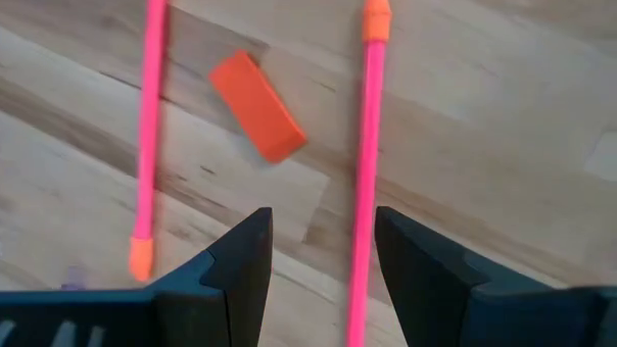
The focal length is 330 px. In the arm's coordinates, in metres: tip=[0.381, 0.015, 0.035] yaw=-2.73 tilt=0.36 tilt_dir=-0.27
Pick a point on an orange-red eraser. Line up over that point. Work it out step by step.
Orange-red eraser: pixel (241, 85)
Going straight down, the gripper lands at: (346, 193)
Gap right in the picture ≈ -0.048 m
Gap up in the picture ≈ 0.048 m
Picture right, in the arm's axes = (cos(yaw), sin(yaw)) = (cos(-2.73), sin(-2.73)) = (-0.916, -0.400)
Picture up, in the arm's axes = (-sin(yaw), cos(yaw)) = (0.400, -0.916)
Move = gap right × picture right + gap up × picture up = -0.048 × (-0.916, -0.400) + 0.048 × (0.400, -0.916) = (0.063, -0.025) m
Target = tip + move = (0.381, 0.015) + (0.063, -0.025) = (0.444, -0.010) m
Length of the move = √(0.063² + (-0.025)²) = 0.068 m
Lined up already (within 0.02 m)? 0.068 ≥ 0.02, so no
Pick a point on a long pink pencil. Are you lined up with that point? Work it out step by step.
Long pink pencil: pixel (377, 5)
Going straight down, the gripper lands at: (346, 193)
Gap right in the picture ≈ 0.010 m
Gap up in the picture ≈ 0.078 m
Picture right, in the arm's axes = (cos(yaw), sin(yaw)) = (cos(-2.73), sin(-2.73)) = (-0.916, -0.400)
Picture up, in the arm's axes = (-sin(yaw), cos(yaw)) = (0.400, -0.916)
Move = gap right × picture right + gap up × picture up = 0.010 × (-0.916, -0.400) + 0.078 × (0.400, -0.916) = (0.022, -0.075) m
Target = tip + move = (0.381, 0.015) + (0.022, -0.075) = (0.403, -0.060) m
Length of the move = √(0.022² + (-0.075)²) = 0.078 m
Lined up (within 0.02 m)? 0.078 ≥ 0.02, so no
